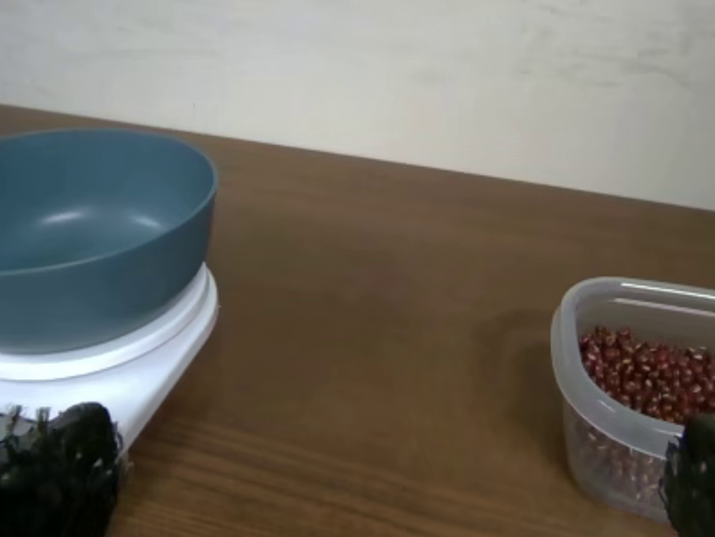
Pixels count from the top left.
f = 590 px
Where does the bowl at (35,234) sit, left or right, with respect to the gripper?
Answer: left
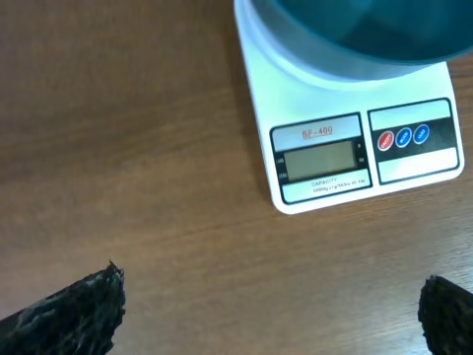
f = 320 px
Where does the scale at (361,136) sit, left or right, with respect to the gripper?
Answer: right
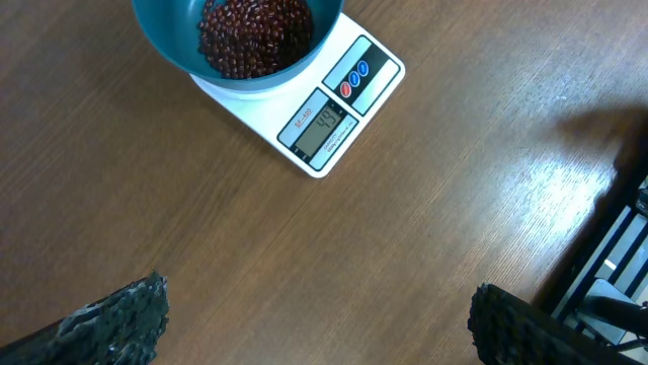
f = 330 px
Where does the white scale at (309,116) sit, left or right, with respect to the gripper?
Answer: left
